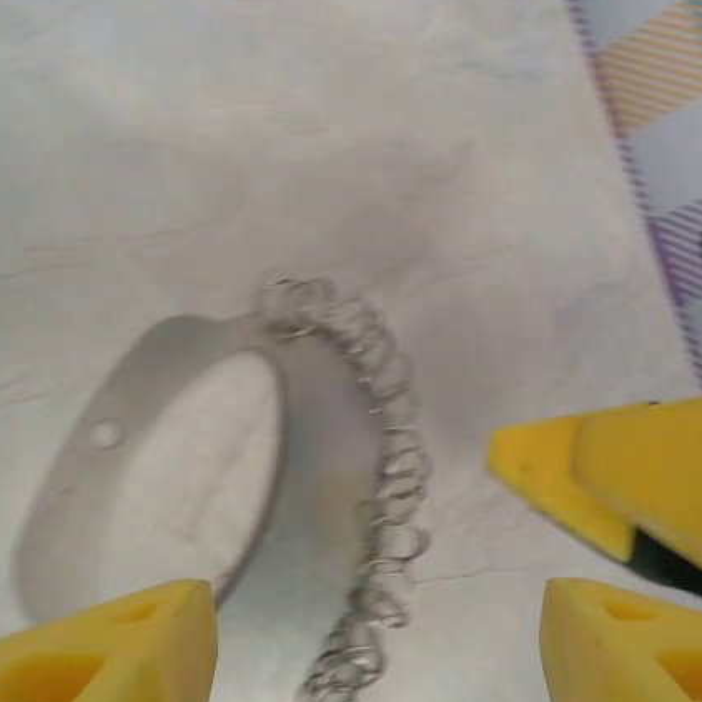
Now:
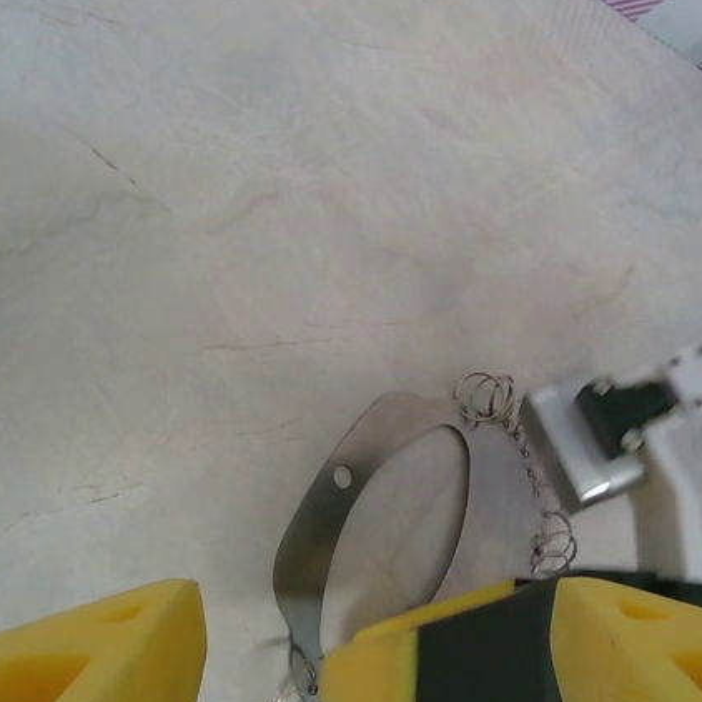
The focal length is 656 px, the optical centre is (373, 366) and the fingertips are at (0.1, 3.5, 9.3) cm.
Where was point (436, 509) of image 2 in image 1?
[249, 451]
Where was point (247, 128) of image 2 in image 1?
out of view
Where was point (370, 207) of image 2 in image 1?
[107, 87]
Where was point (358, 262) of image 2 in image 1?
[97, 160]
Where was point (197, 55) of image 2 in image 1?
out of view
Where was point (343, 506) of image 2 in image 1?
[109, 472]
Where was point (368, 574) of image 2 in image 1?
[160, 549]
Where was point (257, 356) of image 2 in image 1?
out of view
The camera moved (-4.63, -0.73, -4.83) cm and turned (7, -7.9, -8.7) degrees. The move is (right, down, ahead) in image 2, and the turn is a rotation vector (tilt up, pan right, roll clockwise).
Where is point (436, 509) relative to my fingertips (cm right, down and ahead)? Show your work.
Same point in image 1: (249, 451)
Lens distortion: small
Corrected for the turn = (249, 451) rotated by (-7, 7.9, 8.7) degrees = (321, 519)
Disparity in x = 321 - 436 = -115 px
Pixels from centre = 321 - 373 = -52 px
Depth = (focal length * move right - pixels from centre * move ahead) / disparity = (656 * (-4.63) - (-52) * (-4.83)) / (-115) = (-3037.28 - 251.16) / (-115) = -3288.44 / (-115) = 28.6 cm
Right of the camera = (x - centre x) * depth / focal length = (436 - 373) * 28.6 / 656 = 2.7 cm
Down from the camera = (y - centre y) * depth / focal length = (509 - 366) * 28.6 / 656 = 6.2 cm
Offset = (right, down, depth) - fingertips = (2.7, 6.2, 28.6) - (0.1, 3.5, 9.3) = (2.6, 2.7, 19.3) cm
Between the fingers? no
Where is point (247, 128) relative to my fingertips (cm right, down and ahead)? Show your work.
Same point in image 1: out of view, so can't triangulate
Estimated depth ~ 26.8 cm
Right of the camera = (x - centre x) * depth / focal length = (247 - 373) * 26.8 / 656 = -5.1 cm
Down from the camera = (y - centre y) * depth / focal length = (128 - 366) * 26.8 / 656 = -9.7 cm
Offset = (right, down, depth) - fingertips = (-5.1, -9.7, 26.8) - (0.1, 3.5, 9.3) = (-5.2, -13.2, 17.5) cm
Between the fingers? no
